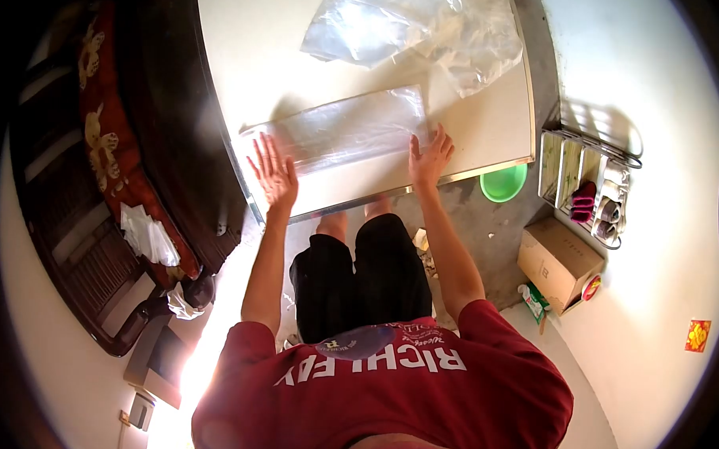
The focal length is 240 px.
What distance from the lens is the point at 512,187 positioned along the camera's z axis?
115.6 centimetres

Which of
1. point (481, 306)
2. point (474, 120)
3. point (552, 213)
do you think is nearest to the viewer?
point (481, 306)

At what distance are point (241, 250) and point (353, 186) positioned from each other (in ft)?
3.180

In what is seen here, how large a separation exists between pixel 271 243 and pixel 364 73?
0.401 m

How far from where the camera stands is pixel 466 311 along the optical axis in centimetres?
33.4

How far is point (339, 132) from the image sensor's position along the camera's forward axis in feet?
1.670

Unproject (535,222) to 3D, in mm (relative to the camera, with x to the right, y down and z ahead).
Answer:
(1234, -1, 1388)

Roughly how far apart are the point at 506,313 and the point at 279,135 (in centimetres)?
195.9

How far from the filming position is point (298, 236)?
4.048 feet

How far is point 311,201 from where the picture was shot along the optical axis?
1.902 feet

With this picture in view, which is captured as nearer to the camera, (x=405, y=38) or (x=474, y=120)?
(x=405, y=38)

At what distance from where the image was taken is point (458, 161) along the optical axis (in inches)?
22.37

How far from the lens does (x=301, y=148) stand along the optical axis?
0.517m

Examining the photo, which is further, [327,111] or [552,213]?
[552,213]

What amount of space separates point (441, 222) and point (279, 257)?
32.3cm

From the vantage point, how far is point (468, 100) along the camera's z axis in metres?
0.479

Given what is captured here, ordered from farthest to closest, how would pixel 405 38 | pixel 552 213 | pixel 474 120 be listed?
pixel 552 213 > pixel 474 120 > pixel 405 38

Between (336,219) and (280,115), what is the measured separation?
1.521 ft

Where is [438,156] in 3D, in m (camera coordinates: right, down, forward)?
(0.166, -0.141, 0.476)

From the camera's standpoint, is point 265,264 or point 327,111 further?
point 327,111

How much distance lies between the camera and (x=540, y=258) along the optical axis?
1231 millimetres

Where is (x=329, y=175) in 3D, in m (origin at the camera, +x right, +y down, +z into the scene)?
(-0.070, -0.115, 0.556)

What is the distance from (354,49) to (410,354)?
55.1 centimetres
